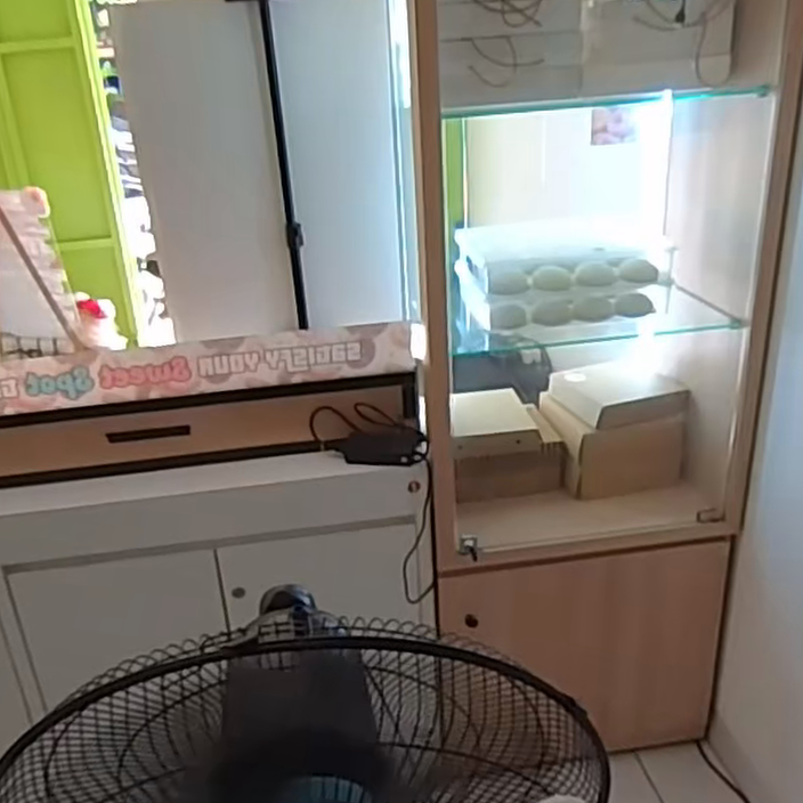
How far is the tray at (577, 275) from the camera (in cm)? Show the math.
Edges: (457, 281), (672, 261)
Actual span ≈ 43.1 cm
Span in the image = √((672 - 457)² + (281 - 261)²) = 216 px
Focal length ≈ 790 px
Depth = focal length · actual span / span in the image = 790 · 43.1 / 216 = 157.6 cm
